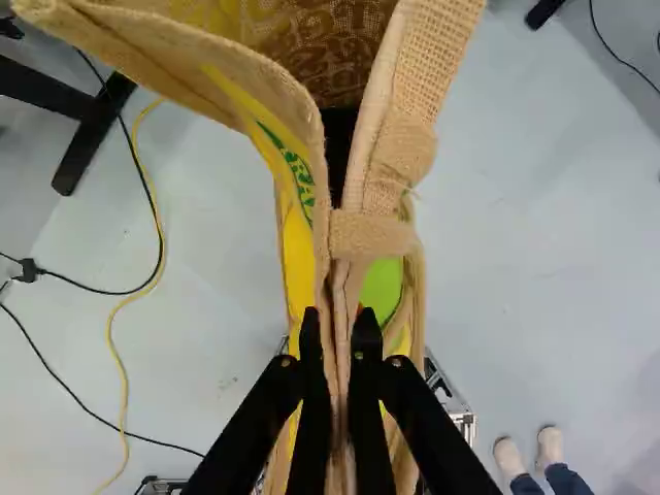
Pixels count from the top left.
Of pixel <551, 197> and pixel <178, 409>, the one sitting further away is pixel <178, 409>.
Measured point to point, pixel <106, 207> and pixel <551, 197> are 1.865 m apart.
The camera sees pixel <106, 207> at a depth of 1.029 m.
